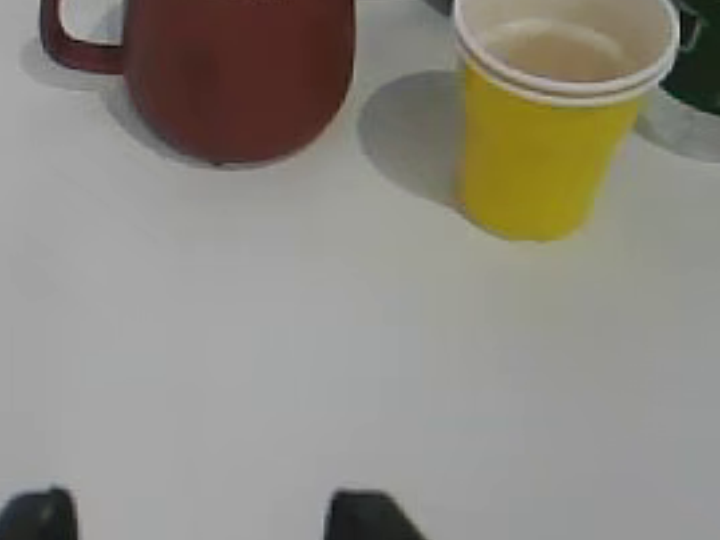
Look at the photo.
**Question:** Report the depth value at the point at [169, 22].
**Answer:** 449 mm

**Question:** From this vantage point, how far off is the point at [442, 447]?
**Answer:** 421 mm

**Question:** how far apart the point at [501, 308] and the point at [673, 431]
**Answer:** 68 mm

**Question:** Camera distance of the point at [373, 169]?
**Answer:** 504 mm

